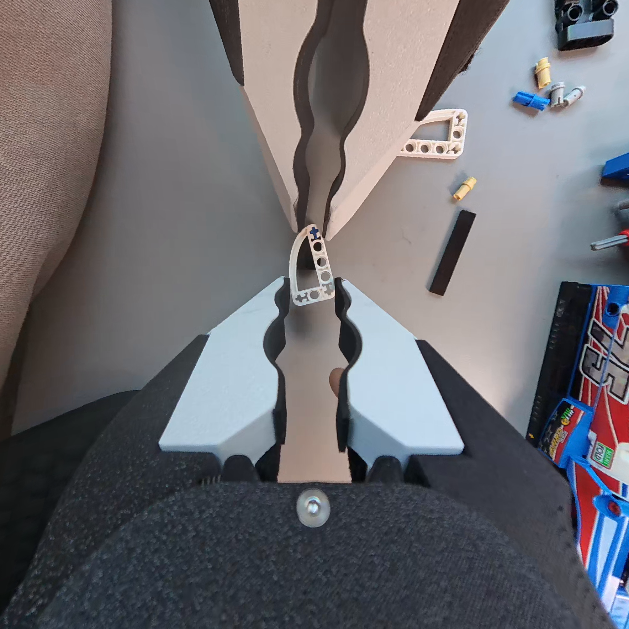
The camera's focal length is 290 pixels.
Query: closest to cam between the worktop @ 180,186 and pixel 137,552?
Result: Pixel 137,552.
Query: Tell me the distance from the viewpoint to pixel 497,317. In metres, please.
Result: 0.165 m.
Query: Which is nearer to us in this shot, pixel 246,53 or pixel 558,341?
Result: Pixel 246,53.
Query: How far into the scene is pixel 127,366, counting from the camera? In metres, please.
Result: 0.182 m.
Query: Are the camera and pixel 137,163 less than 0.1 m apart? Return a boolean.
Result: False
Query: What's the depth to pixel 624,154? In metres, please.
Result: 0.138 m.
